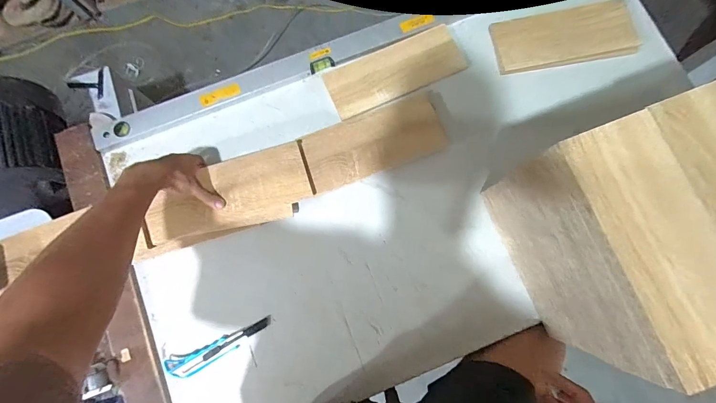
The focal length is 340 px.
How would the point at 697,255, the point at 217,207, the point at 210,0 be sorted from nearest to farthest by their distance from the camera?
the point at 697,255
the point at 217,207
the point at 210,0

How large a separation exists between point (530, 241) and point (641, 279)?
18.8 cm

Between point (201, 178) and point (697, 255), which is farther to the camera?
point (201, 178)

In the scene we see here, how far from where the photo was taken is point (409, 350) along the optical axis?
644mm

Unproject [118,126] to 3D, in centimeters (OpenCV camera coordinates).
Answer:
(-50.4, -15.8, 71.6)

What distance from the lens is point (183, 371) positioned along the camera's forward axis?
0.637 meters

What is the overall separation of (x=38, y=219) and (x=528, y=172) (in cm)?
89.0

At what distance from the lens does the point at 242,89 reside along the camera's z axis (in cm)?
73.5

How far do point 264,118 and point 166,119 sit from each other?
0.202 m

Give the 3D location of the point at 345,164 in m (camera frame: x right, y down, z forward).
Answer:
(-0.025, -0.074, 0.686)

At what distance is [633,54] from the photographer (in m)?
0.723

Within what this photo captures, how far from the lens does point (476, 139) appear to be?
691 millimetres

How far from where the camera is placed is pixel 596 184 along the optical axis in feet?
1.297

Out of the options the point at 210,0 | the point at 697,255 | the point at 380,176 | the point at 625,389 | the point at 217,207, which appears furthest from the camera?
the point at 210,0

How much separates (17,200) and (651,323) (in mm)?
1110

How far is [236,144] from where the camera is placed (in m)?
0.735

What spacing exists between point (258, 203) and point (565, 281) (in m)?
0.524

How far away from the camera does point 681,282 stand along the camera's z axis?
1.229 feet

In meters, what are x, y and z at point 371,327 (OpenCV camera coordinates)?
(0.026, 0.240, 0.650)

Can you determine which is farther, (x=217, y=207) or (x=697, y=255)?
(x=217, y=207)

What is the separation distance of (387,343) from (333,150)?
38.7 centimetres

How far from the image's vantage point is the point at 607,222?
0.387 metres
